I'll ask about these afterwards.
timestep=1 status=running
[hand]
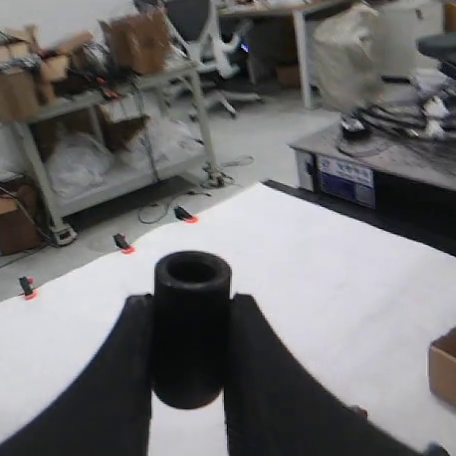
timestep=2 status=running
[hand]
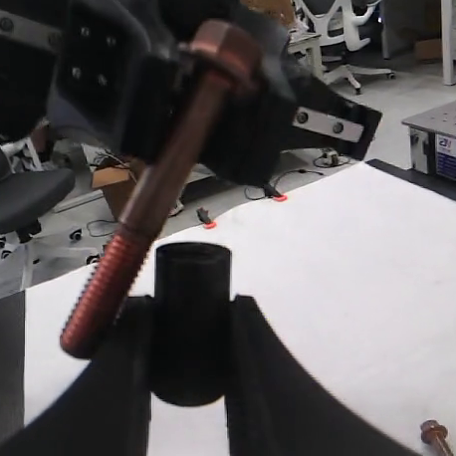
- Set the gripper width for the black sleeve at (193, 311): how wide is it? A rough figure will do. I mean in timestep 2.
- 17 mm.
